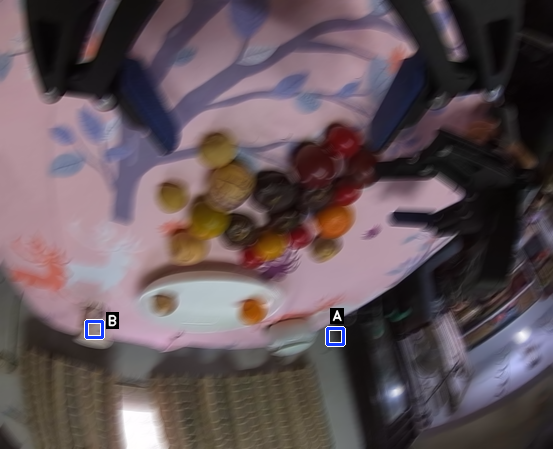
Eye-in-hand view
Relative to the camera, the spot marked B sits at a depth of 29.2cm.
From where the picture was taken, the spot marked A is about 156.2cm away.
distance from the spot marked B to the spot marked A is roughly 163.2cm
